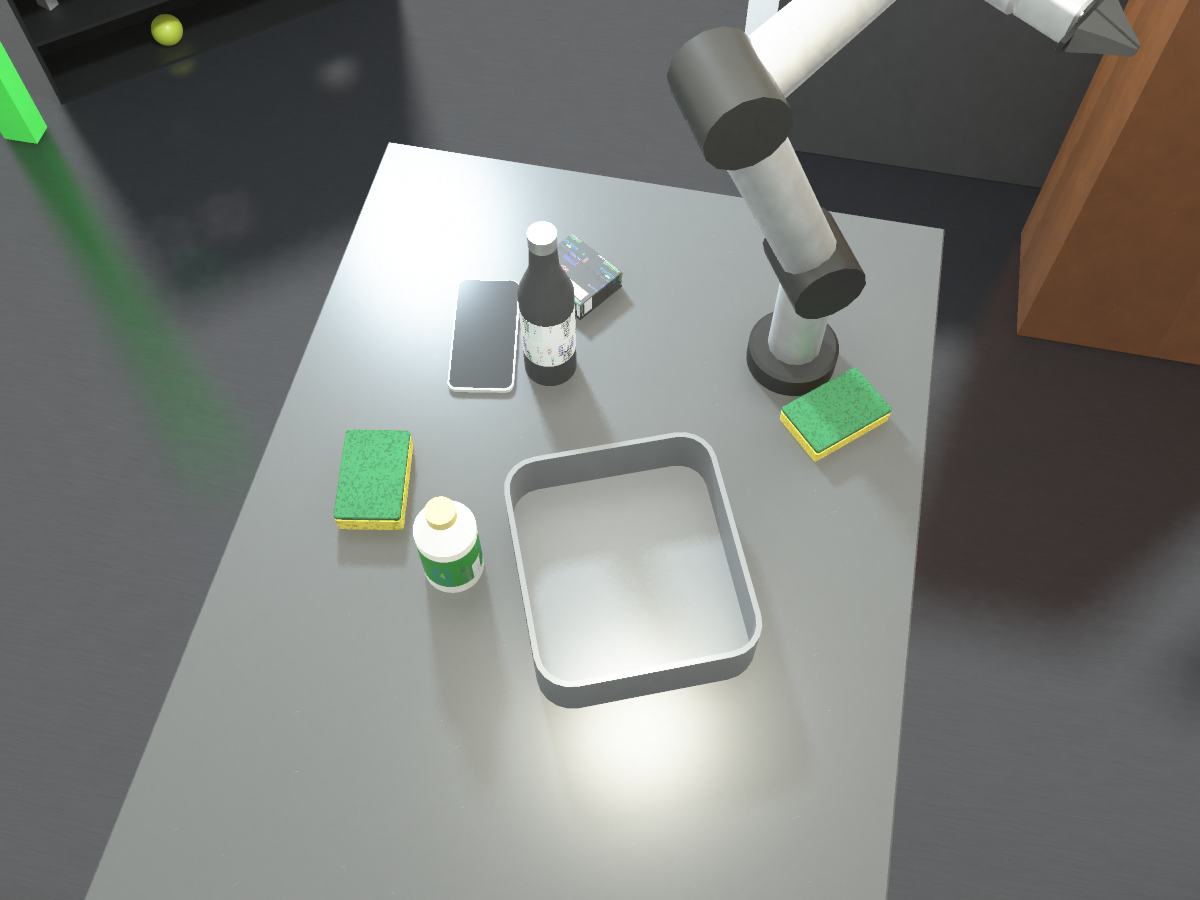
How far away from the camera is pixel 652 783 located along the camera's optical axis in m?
1.143

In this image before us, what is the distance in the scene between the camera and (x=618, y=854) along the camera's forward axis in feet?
3.644

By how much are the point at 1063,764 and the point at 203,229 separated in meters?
1.958

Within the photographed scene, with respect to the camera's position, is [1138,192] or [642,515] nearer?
[642,515]

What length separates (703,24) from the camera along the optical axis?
9.324ft

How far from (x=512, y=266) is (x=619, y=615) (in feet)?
1.544

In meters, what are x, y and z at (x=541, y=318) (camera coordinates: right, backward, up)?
(-0.061, -1.256, 0.138)

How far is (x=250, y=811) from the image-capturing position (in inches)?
44.52

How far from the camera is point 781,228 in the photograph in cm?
111.4

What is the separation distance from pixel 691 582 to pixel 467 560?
0.234 m

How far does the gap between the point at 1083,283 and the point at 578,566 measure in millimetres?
1404

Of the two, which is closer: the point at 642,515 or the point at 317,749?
the point at 317,749

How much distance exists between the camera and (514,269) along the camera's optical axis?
145.2 centimetres

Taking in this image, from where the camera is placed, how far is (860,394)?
52.46 inches

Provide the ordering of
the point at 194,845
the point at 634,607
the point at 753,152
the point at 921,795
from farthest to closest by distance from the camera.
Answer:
the point at 921,795, the point at 634,607, the point at 194,845, the point at 753,152

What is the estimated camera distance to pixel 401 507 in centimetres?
126.1

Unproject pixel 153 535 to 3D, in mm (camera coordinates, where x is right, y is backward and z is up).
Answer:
(-810, -2176, -155)
